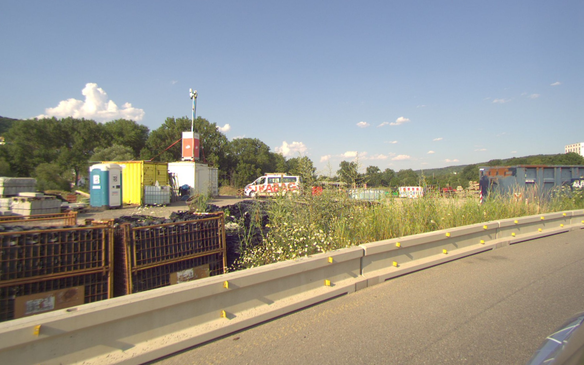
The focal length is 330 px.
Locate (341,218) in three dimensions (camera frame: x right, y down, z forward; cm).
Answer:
(84, 59, 576)

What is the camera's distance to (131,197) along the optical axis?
64.8 feet

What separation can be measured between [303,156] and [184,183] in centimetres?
2213

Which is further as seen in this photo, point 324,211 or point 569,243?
point 569,243

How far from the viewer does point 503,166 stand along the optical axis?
1630cm

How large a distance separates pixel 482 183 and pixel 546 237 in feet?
36.1

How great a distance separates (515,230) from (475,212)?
818mm

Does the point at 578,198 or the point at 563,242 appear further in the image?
the point at 578,198

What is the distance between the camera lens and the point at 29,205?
12.8m

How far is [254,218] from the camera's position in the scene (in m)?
7.04

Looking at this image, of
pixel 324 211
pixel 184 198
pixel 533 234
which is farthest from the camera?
pixel 184 198

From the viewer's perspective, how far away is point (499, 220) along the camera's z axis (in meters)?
6.63

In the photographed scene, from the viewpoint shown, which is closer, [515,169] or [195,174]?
[515,169]

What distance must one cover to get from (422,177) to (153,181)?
17.3 meters

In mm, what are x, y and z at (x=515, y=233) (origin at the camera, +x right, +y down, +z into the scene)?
(4683, 1016, 7066)

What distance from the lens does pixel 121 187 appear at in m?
19.9

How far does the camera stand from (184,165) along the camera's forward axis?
84.1 feet

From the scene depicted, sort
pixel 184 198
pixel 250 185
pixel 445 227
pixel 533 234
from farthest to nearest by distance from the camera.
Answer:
pixel 250 185 → pixel 184 198 → pixel 533 234 → pixel 445 227

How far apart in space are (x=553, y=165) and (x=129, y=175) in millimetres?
22281

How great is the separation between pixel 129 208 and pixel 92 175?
2.44 m

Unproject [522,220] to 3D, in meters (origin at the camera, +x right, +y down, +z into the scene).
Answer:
(4.96, 0.78, 7.24)

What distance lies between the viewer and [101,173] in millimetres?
16837

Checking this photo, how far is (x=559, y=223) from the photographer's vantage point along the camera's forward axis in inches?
333
